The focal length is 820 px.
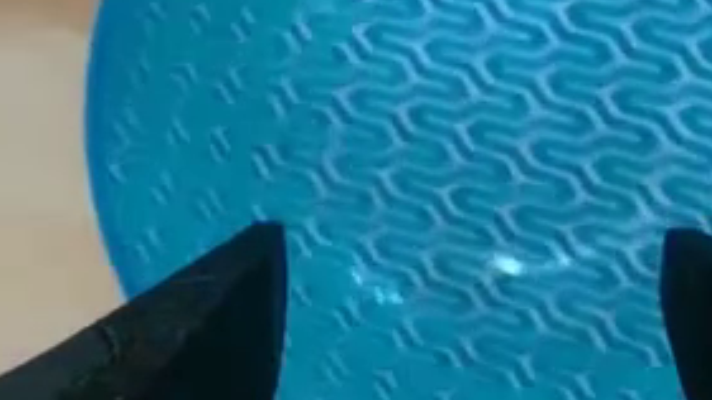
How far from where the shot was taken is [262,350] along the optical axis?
93 millimetres

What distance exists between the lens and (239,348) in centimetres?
8.4

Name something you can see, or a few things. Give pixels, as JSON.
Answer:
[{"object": "blue bowl", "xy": [520, 89]}]

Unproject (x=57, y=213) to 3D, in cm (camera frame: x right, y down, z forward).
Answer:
(-7.2, 0.3, 20.4)

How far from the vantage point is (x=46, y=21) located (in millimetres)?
196

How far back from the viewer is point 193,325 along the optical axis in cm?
7.7

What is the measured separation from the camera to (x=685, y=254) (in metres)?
0.09

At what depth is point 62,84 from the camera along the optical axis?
197 millimetres

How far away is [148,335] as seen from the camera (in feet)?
0.25

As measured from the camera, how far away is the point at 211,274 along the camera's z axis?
90 millimetres
